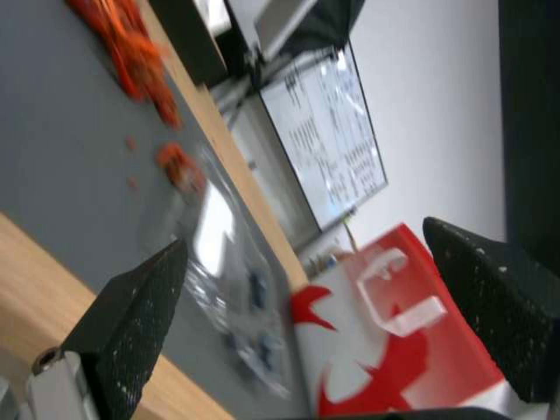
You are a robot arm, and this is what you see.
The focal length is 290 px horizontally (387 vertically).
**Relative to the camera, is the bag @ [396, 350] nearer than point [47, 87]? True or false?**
false

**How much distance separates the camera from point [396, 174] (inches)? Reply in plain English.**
In this image, the depth of point [396, 174] is roughly 127.1 inches.

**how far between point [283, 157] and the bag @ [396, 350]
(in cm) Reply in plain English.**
The bag @ [396, 350] lies at a distance from point [283, 157] of about 284.3 centimeters.

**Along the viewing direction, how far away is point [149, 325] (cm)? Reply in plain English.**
From the viewpoint of this photo, point [149, 325] is 8.8 centimeters away.

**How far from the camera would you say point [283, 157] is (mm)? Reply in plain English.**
Along the camera's viewing axis, point [283, 157] is 3225 millimeters out.

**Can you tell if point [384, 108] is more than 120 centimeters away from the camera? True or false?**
true

